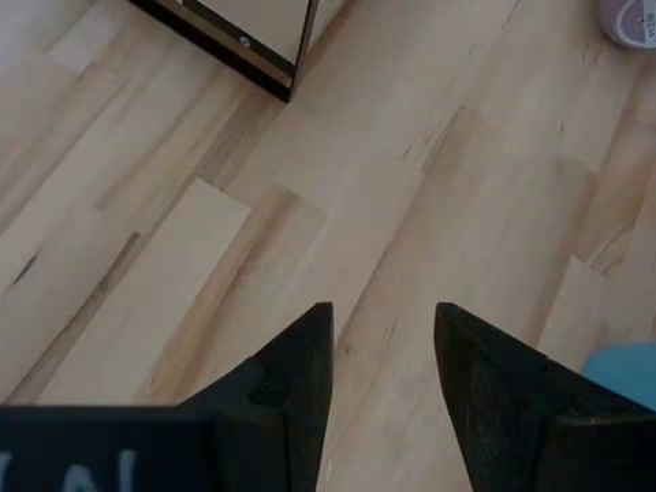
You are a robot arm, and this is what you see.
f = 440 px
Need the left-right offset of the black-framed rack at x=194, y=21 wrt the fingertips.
Roughly 11.2cm left for the black-framed rack at x=194, y=21.
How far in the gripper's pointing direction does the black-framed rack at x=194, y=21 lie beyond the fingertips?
21.9cm more.
